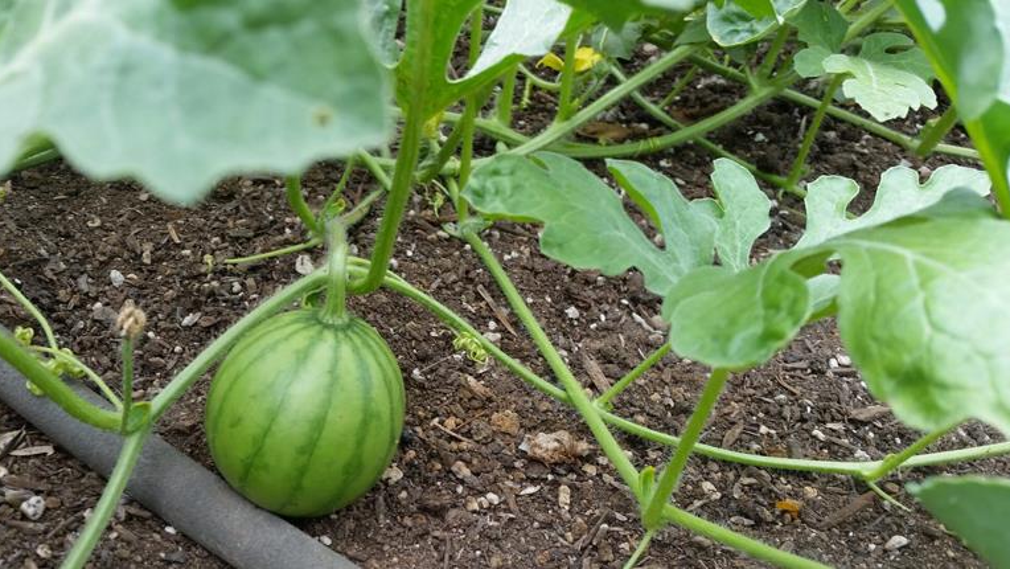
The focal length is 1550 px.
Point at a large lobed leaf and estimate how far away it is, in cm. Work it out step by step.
Location: (607, 221)
Edge pixels: (467, 192), (763, 232)
Apparent size = √((763 - 467)² + (232 - 192)²) = 299 px
Actual size ≈ 10.1 cm
Distance = focal length · actual size / apparent size = 1550 · 10.1 / 299 = 52.4 cm
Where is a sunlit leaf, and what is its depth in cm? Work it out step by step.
Location: (885, 203)
Edge pixels: (807, 217), (984, 174)
Apparent size = √((984 - 807)² + (217 - 174)²) = 182 px
Actual size ≈ 6.4 cm
Distance = focal length · actual size / apparent size = 1550 · 6.4 / 182 = 54.5 cm
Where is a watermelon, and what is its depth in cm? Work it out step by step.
Location: (306, 412)
Edge pixels: (250, 499), (364, 322)
Apparent size = √((364 - 250)² + (499 - 322)²) = 211 px
Actual size ≈ 7.8 cm
Distance = focal length · actual size / apparent size = 1550 · 7.8 / 211 = 57.3 cm
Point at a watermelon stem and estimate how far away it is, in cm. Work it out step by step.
Location: (336, 274)
Edge pixels: (335, 323), (337, 217)
Apparent size = √((337 - 335)² + (323 - 217)²) = 106 px
Actual size ≈ 4.0 cm
Distance = focal length · actual size / apparent size = 1550 · 4.0 / 106 = 58.5 cm
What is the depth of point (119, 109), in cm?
35.3
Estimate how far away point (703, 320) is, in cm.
46.3
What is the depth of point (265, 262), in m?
0.744
